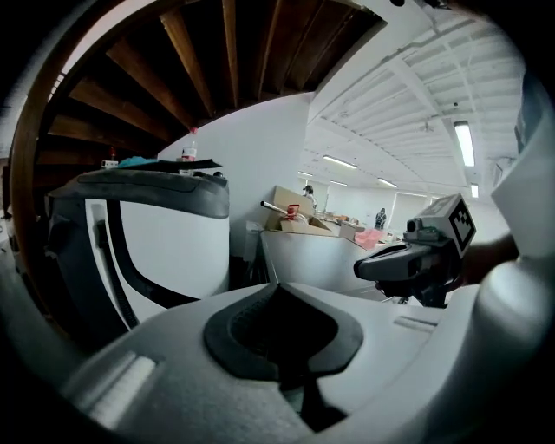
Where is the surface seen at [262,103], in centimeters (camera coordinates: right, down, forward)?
(-18.5, -142.4, 129.0)

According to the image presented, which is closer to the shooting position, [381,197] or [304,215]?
[304,215]

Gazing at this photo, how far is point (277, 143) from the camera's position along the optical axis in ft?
4.958

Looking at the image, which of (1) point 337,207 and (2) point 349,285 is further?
(1) point 337,207

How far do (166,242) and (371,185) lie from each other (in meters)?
6.697

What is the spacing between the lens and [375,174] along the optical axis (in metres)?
4.341

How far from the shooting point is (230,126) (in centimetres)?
128.4

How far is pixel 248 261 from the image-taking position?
4.044 feet

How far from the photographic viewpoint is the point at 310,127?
2.336 meters

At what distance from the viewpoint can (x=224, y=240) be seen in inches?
15.74

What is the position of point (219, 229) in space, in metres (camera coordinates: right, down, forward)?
(-0.163, 0.028, 0.352)

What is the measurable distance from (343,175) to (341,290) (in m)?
6.291

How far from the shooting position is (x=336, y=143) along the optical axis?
301.8cm

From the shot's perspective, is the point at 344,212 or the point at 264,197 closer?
the point at 264,197

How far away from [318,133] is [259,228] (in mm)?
2842

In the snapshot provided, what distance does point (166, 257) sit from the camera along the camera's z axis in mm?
248

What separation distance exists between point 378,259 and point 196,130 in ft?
2.560
